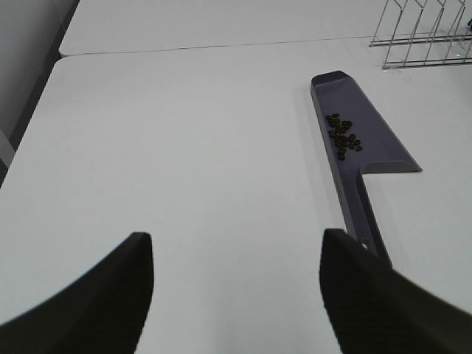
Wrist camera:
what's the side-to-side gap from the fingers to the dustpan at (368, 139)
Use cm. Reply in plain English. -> To be in line with the dustpan at (368, 139), the fingertips should slide 16.5 cm to the right.
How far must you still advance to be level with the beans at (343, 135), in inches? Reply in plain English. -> The forward offset of the beans at (343, 135) from the gripper's fingertips along the gripper's pointing direction is 12.6 in.
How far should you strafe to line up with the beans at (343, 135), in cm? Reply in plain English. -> Centering the tool tip on the beans at (343, 135) calls for a sideways translation of 13.6 cm to the right.
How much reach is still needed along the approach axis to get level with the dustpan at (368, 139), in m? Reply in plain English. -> The axial distance from the jaws to the dustpan at (368, 139) is 0.314 m.
